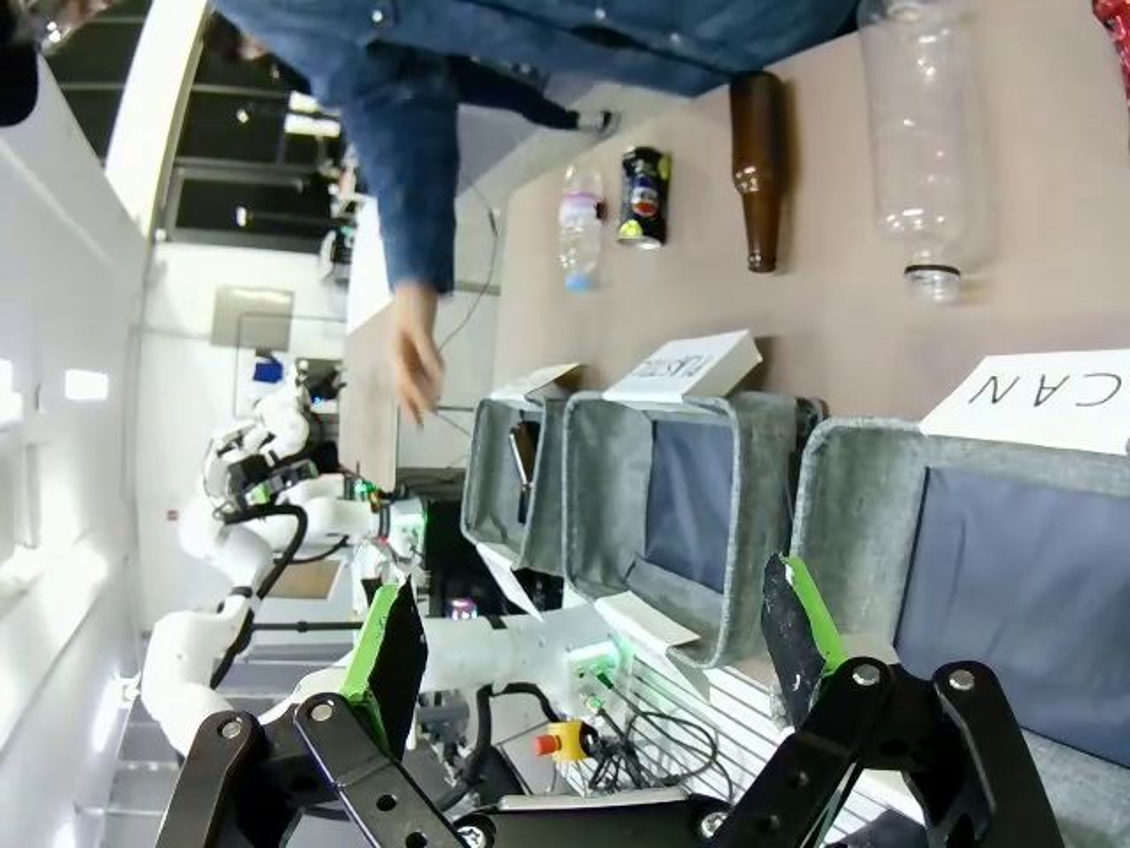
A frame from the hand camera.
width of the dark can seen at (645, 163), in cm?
Probably around 5.1 cm.
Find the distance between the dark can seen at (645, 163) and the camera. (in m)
Somewhere near 0.688 m.
